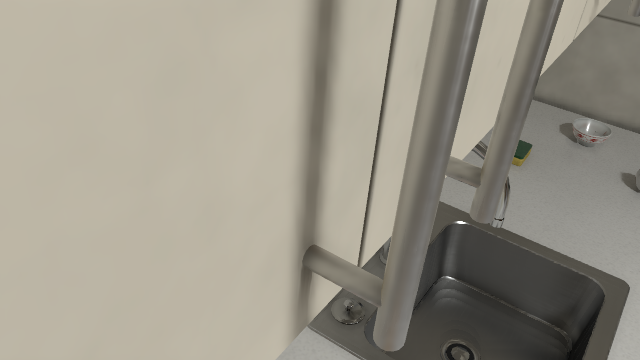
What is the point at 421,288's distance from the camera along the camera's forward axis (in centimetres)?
136.6

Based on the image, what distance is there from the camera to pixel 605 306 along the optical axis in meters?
1.188

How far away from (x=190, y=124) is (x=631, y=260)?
4.657ft

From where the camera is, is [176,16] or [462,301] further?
[462,301]

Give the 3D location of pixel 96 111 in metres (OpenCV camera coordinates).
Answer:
(-0.042, -0.013, 0.107)

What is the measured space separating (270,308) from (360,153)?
0.221 ft

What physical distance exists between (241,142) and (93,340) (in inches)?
2.35

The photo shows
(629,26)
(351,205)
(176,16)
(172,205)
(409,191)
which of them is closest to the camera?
(176,16)

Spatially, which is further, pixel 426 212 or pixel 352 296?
pixel 352 296

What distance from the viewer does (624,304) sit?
1196 mm

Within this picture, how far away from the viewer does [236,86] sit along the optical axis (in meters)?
0.139

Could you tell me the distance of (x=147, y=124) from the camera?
0.119m

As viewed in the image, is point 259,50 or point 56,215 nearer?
point 56,215

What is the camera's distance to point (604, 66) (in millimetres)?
1810

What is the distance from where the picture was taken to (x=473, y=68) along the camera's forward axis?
0.303 meters

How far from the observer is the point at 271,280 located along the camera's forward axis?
197 millimetres

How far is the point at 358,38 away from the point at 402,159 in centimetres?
9.3

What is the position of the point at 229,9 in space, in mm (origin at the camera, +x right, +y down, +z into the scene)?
(-20, -38, 126)

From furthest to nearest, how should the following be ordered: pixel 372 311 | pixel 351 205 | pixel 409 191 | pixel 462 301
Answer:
pixel 462 301 > pixel 372 311 > pixel 351 205 > pixel 409 191

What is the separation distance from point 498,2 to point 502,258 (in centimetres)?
116.1

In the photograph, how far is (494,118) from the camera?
39.2 cm

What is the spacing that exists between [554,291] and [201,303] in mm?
1315

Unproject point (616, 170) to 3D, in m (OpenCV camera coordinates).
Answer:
(0.854, -0.027, 1.633)
